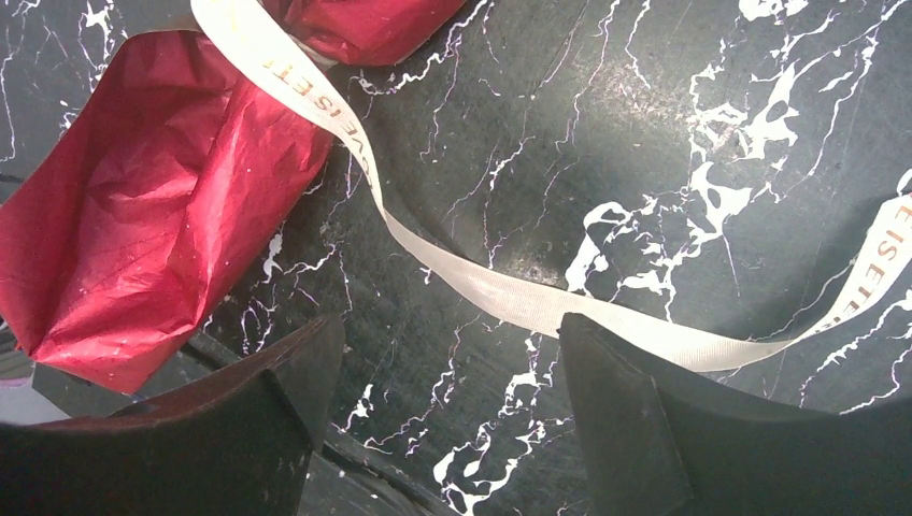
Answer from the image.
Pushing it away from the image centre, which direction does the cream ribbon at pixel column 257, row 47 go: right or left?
Left
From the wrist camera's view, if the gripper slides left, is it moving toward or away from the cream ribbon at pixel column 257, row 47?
Toward
